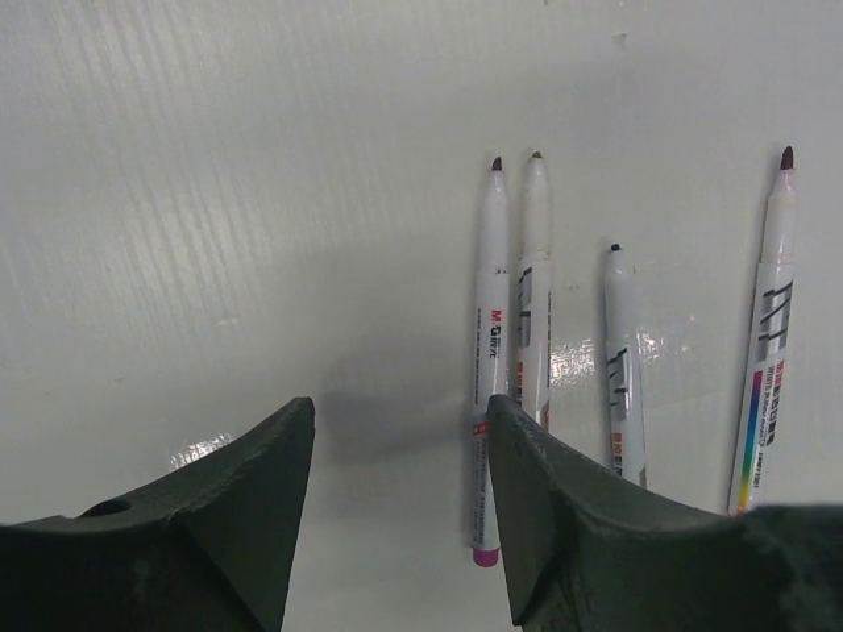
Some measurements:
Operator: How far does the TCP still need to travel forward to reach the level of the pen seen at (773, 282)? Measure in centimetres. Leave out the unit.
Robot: 3.6
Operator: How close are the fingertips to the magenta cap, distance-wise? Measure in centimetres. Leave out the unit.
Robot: 6.6
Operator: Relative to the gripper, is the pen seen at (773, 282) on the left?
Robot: no
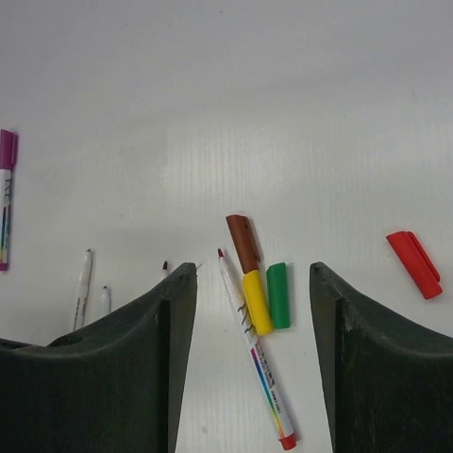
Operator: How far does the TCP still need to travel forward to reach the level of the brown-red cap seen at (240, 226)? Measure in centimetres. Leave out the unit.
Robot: 8.0
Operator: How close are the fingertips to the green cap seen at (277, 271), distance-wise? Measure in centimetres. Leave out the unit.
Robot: 9.2
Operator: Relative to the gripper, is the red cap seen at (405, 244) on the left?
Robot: no
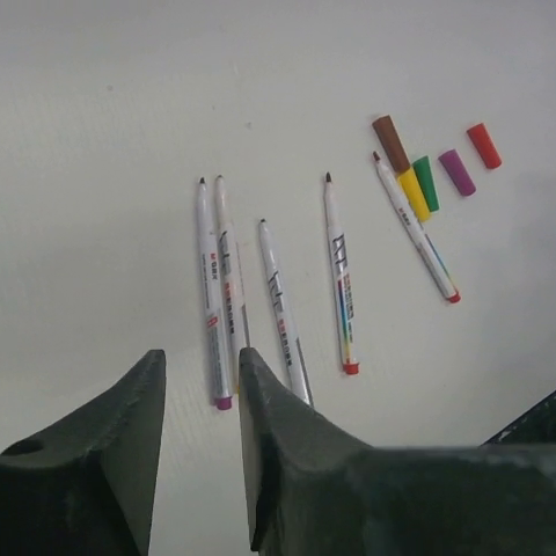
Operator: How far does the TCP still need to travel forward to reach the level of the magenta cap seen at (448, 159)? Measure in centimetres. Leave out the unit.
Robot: 22.4
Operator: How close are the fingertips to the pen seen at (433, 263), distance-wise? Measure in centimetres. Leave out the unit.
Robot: 25.6
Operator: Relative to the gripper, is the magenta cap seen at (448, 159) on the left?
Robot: no
